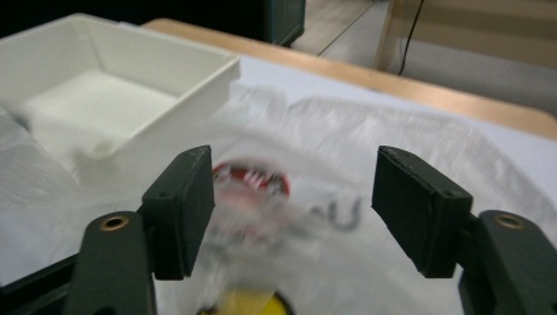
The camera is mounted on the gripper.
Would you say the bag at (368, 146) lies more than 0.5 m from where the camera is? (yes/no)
no
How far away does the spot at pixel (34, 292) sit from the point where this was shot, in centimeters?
6 cm
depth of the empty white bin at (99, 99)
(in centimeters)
41 cm
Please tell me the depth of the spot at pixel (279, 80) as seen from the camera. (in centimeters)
44 cm
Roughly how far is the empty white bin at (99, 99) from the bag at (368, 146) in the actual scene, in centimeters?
38 cm
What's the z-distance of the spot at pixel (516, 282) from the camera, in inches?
2 in
